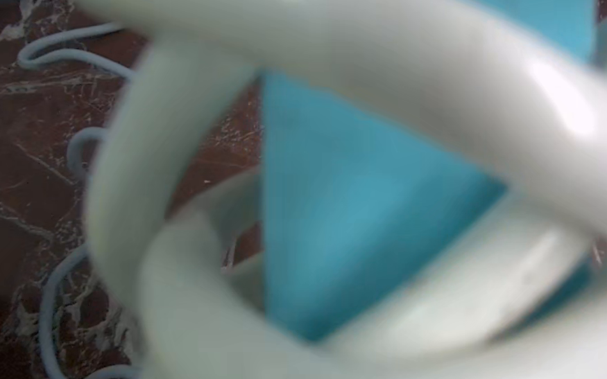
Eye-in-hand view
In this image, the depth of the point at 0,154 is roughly 44.8 cm.
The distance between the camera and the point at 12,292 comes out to 40.0 cm.
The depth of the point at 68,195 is 42.1 cm.
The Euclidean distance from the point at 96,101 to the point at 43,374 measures 20.4 cm.
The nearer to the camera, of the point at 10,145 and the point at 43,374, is the point at 43,374.
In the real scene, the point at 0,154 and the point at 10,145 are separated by 1.0 cm, point to point.
